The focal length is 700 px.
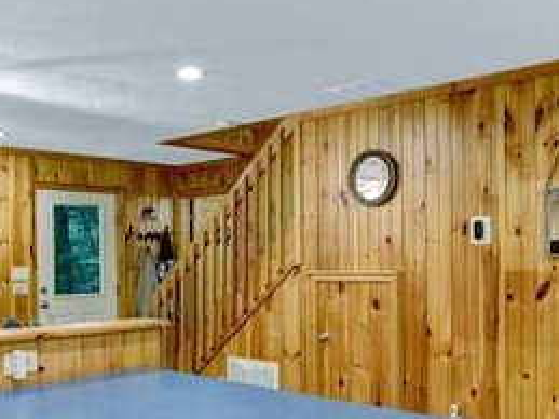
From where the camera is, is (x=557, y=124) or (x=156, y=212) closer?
(x=557, y=124)

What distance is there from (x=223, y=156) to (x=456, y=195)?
3663 mm

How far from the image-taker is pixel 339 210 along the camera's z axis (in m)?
4.91

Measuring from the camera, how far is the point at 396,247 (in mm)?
4602

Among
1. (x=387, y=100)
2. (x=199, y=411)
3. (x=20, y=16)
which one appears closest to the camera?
(x=199, y=411)

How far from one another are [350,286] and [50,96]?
2356mm

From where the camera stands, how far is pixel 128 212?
25.4 feet

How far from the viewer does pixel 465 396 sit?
13.9 ft

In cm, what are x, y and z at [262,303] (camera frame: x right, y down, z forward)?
(-13, 72, 524)

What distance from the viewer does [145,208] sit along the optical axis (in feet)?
25.9

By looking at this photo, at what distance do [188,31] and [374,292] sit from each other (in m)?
2.12

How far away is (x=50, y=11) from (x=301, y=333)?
9.24 ft

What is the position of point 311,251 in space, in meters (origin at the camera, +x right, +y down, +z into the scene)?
(0.23, 0.32, 5.03)

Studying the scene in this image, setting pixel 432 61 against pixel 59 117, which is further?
pixel 59 117

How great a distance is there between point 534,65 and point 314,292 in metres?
2.06

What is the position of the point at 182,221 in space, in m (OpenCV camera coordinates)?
(-1.13, 0.16, 8.11)

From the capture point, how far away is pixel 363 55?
3.72m

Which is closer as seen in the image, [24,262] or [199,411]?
[199,411]

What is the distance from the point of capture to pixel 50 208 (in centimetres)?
707

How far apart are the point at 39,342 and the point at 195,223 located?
18.6 ft

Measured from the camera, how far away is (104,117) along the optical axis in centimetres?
536

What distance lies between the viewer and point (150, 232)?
791cm

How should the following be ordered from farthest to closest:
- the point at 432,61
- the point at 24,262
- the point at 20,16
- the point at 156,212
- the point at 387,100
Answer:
1. the point at 156,212
2. the point at 24,262
3. the point at 387,100
4. the point at 432,61
5. the point at 20,16
